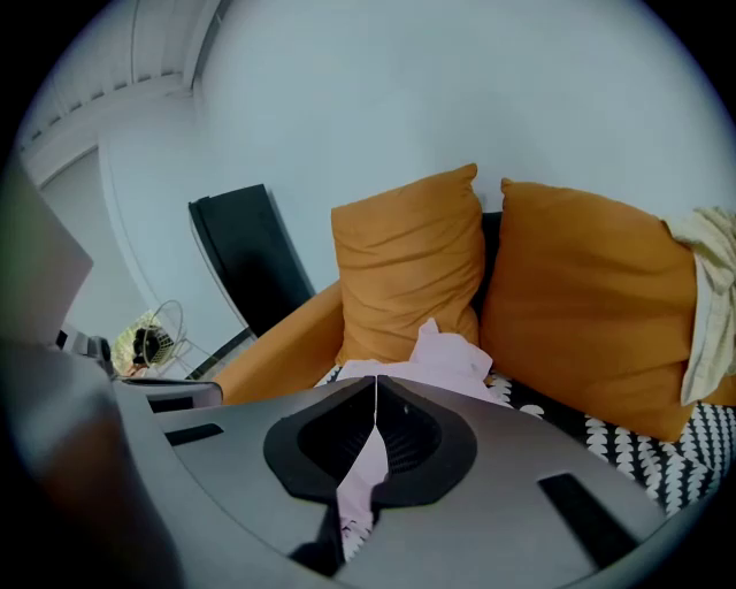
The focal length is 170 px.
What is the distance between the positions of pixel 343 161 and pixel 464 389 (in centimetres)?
65.8

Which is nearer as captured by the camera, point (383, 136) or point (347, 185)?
point (383, 136)

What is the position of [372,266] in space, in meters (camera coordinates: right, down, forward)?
(-0.014, -0.061, 0.352)

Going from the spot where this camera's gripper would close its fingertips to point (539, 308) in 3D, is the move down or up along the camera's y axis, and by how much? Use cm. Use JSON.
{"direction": "up", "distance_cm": 3.4}

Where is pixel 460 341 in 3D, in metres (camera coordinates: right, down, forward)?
(0.126, 0.070, 0.250)

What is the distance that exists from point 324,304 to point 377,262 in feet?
0.677

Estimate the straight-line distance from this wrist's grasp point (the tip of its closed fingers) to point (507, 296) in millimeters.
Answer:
269

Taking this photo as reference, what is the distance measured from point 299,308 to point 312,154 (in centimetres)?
55.8

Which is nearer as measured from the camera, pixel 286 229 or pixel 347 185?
pixel 347 185

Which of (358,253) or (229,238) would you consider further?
(229,238)

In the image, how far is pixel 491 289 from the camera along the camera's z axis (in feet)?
0.940

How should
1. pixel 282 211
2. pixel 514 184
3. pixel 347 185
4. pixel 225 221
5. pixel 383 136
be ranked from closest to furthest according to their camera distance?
pixel 514 184 < pixel 383 136 < pixel 347 185 < pixel 225 221 < pixel 282 211

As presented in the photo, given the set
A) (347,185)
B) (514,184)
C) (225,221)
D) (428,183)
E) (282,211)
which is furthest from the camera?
(282,211)

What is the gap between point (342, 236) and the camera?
1.366ft

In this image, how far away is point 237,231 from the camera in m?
0.656

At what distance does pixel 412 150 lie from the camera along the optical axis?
357 mm

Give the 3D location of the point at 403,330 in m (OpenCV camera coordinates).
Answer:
(0.044, 0.064, 0.312)

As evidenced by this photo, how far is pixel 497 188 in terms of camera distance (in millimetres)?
308

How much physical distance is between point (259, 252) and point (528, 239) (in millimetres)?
1004

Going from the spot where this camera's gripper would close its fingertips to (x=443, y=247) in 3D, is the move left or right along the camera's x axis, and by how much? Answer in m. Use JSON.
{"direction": "right", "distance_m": 0.120}

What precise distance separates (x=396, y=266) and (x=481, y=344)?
0.228 m

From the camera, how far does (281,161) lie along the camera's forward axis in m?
0.600

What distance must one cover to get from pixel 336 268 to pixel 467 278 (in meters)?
0.639

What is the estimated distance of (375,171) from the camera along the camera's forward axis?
44.2cm

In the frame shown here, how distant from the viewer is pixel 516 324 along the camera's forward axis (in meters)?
0.236

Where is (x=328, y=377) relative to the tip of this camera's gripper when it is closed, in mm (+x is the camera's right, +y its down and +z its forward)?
(-129, 166, 322)

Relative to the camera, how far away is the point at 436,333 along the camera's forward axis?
26.9 centimetres
